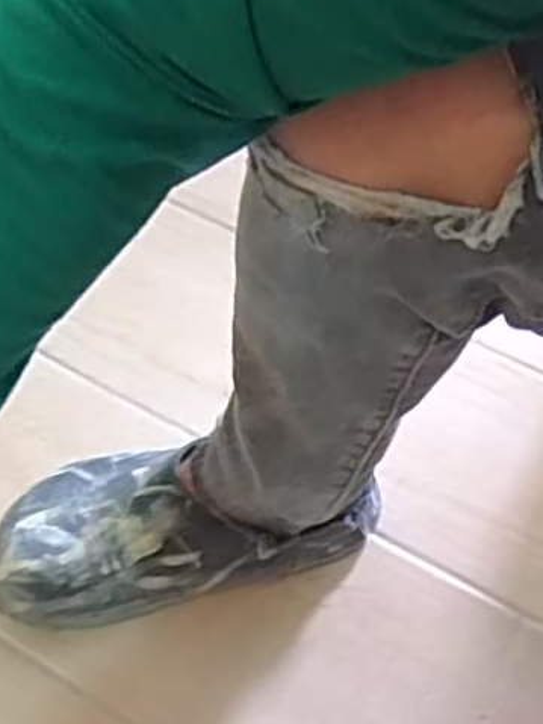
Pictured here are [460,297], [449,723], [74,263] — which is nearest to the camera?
[74,263]

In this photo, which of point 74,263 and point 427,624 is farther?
point 427,624

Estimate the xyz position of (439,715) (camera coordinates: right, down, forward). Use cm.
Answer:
(11.0, 23.1, 66.6)

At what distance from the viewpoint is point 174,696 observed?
663 millimetres

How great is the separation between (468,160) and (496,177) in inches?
0.43

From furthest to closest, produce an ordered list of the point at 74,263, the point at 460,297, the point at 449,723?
the point at 449,723 → the point at 460,297 → the point at 74,263

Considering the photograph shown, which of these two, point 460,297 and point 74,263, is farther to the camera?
point 460,297

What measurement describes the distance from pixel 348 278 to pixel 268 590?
364mm

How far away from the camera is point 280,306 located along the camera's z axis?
0.46m

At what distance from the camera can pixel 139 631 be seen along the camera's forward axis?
685 mm

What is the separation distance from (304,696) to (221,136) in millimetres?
443

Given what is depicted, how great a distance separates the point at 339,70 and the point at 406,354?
17.9 cm

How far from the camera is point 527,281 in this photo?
1.163 ft

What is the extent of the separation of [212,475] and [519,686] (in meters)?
0.26

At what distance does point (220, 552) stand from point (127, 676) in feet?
0.34

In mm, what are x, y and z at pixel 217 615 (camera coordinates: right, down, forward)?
(-39, 176, 696)

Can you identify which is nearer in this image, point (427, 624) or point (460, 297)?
point (460, 297)

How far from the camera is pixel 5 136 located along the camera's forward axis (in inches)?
11.97

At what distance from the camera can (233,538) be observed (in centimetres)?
65.4

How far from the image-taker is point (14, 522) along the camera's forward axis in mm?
671

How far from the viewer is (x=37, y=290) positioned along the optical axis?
334 millimetres

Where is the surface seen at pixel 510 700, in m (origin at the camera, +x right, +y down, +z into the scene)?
(0.159, 0.224, 0.676)

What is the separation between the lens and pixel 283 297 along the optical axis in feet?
1.47
